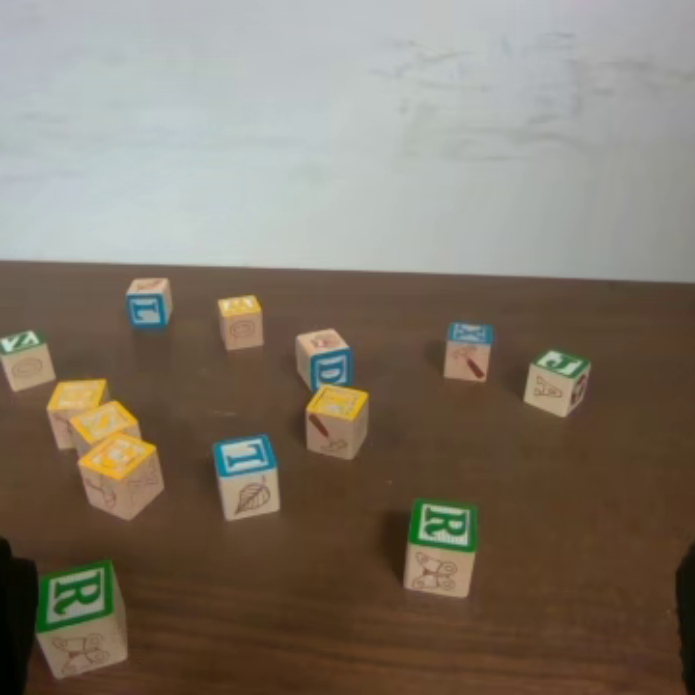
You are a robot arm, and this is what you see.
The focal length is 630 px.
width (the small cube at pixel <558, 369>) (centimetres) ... 4
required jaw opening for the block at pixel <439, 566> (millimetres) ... 30
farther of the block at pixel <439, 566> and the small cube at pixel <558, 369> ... small cube
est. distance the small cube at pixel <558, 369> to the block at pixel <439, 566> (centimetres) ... 18
